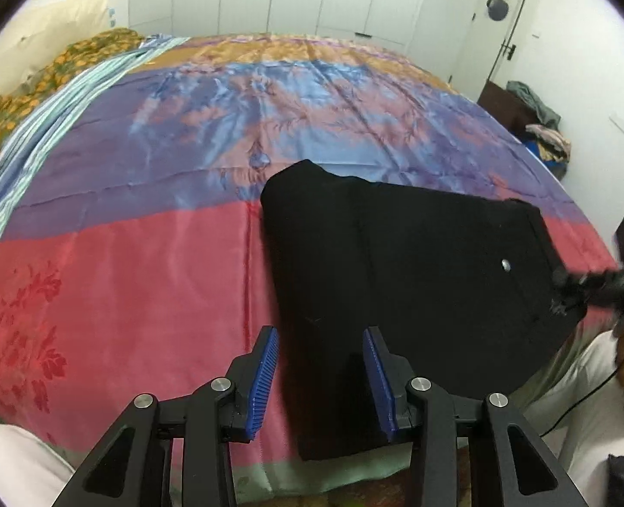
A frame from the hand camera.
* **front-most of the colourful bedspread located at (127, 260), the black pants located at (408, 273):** The black pants
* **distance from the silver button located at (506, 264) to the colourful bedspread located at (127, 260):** 36.3 cm
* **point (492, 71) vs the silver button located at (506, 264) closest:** The silver button located at (506, 264)
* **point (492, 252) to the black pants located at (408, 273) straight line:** 10.1 cm
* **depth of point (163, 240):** 23.6 cm
